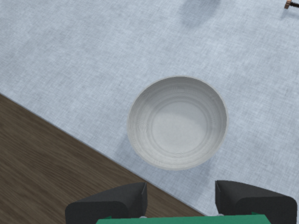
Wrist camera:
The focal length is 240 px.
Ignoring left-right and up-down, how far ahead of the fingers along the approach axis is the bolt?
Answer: The bolt: 11.2 inches.
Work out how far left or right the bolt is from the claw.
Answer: 8.1 inches to the right or so.
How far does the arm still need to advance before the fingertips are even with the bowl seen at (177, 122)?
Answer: 8.4 inches or so.
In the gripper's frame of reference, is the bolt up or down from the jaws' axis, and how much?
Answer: Approximately 8.8 inches up.
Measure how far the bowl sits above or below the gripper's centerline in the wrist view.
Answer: About 0.9 inches up.
